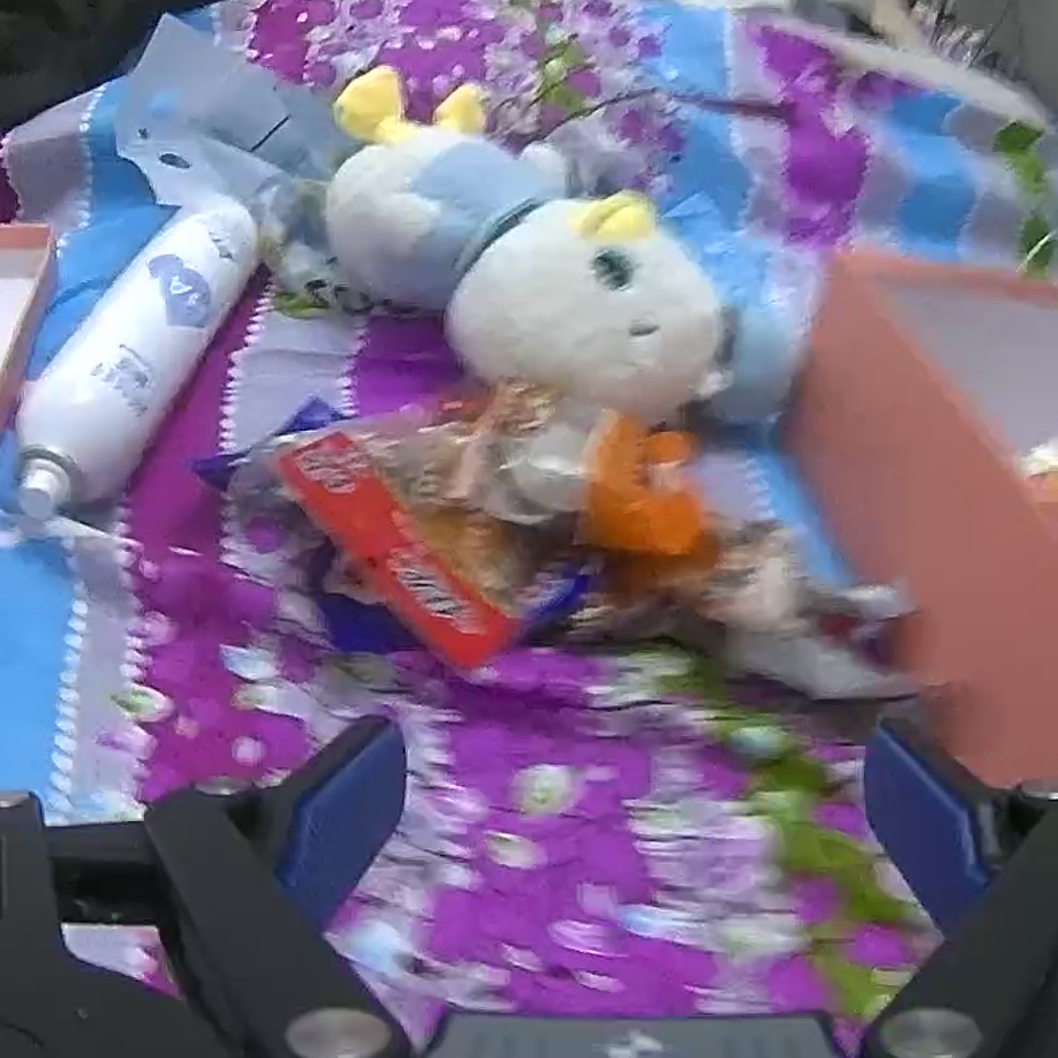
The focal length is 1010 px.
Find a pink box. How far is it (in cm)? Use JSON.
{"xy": [1039, 676], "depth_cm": 33.4}
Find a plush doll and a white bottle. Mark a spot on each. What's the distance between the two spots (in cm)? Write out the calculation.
Plush doll: pixel (583, 299), depth ≈ 45.5 cm
White bottle: pixel (89, 413), depth ≈ 36.6 cm
Gap in the image plane ≈ 20.6 cm
Depth gap = 45.5 - 36.6 = 8.9 cm
Total distance = √(gap in the image plane² + depth gap²) = √(20.6² + 8.9²) = 22.4 cm
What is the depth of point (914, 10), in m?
2.031
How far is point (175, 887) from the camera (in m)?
0.077
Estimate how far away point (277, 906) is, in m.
0.075
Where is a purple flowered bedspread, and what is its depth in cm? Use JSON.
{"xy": [621, 833], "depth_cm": 33.4}
